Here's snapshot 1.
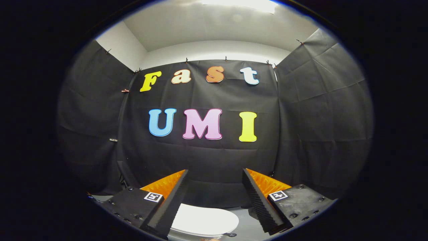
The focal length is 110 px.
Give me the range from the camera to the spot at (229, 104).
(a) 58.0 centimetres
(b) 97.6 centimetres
(b)
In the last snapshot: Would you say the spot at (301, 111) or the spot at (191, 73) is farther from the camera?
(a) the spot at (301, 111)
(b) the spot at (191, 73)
(b)
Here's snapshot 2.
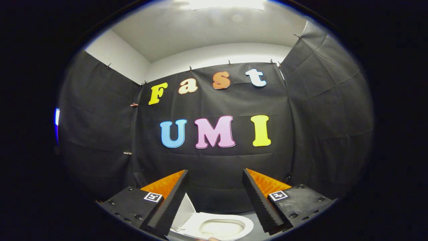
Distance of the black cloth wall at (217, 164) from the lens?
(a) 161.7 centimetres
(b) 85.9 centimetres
(b)
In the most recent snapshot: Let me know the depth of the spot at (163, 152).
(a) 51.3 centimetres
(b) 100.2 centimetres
(b)
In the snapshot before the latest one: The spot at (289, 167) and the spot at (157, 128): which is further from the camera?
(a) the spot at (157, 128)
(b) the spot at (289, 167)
(a)
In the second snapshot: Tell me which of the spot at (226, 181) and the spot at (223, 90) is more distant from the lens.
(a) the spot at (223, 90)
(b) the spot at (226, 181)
(a)
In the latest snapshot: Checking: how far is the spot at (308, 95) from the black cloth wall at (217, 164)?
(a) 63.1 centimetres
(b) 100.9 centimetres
(b)
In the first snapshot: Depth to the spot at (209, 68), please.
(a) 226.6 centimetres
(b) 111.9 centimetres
(b)
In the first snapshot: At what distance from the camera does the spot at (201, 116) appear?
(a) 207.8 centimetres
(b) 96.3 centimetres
(b)
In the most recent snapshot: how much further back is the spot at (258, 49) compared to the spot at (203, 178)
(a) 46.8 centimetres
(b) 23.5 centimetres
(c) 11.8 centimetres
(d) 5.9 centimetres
(a)
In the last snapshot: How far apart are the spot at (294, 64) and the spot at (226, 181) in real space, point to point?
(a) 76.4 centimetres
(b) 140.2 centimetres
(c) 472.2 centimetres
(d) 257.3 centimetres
(b)
